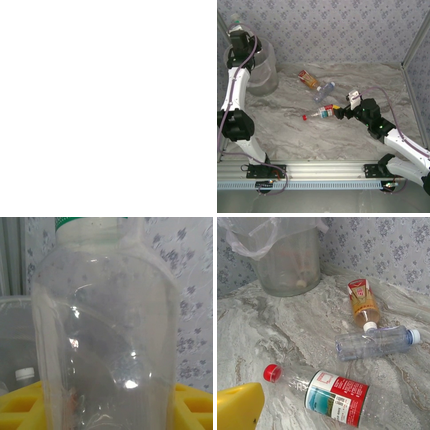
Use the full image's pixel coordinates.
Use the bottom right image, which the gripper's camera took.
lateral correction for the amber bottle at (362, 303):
right
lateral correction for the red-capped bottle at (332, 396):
left
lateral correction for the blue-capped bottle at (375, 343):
right
